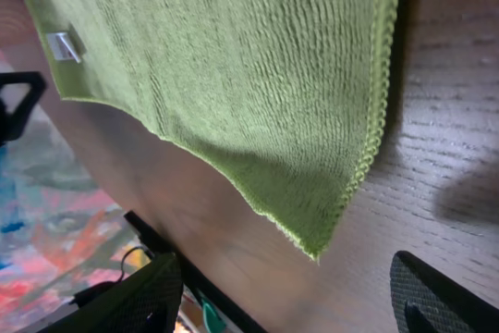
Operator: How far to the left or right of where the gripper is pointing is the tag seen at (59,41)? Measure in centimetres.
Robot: 18.1 to the left
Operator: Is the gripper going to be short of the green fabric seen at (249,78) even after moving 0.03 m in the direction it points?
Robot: Yes
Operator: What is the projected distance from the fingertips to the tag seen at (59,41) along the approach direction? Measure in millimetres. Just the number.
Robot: 187
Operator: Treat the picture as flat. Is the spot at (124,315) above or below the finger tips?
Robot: Below
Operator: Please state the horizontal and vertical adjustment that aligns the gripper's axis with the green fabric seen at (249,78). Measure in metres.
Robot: 0.013 to the left, 0.054 up
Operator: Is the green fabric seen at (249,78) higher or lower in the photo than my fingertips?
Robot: Higher
